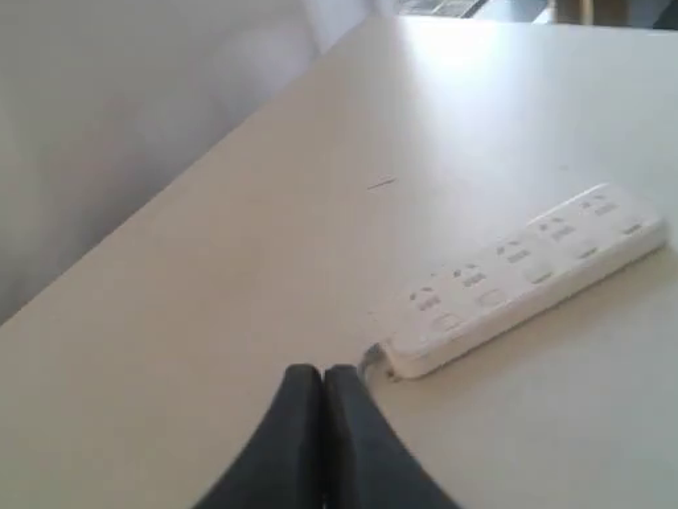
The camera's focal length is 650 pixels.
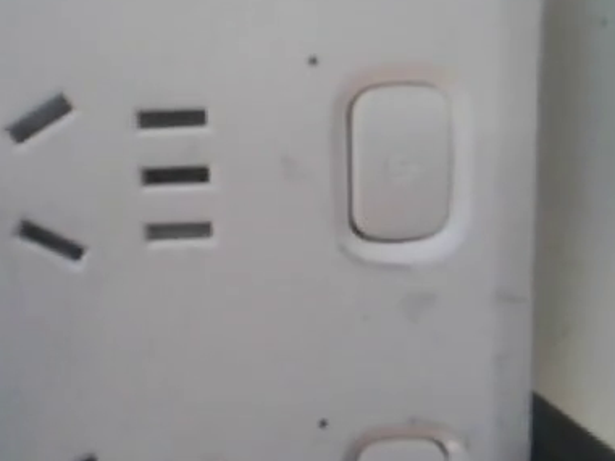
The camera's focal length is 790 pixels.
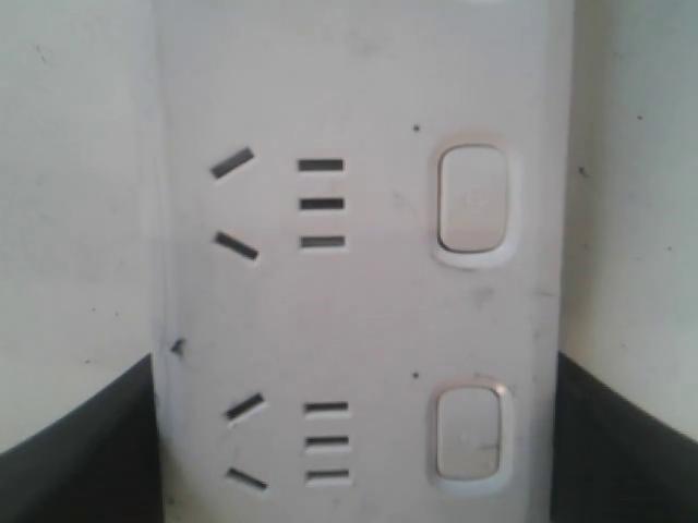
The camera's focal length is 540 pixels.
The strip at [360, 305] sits 8cm from the camera.
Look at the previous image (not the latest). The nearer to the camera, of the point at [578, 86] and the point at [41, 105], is the point at [41, 105].
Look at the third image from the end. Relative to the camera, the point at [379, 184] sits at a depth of 67cm.
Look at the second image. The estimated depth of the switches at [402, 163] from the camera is 8cm.
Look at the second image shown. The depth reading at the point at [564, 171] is 13cm.
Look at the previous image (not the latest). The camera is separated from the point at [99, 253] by 8cm.
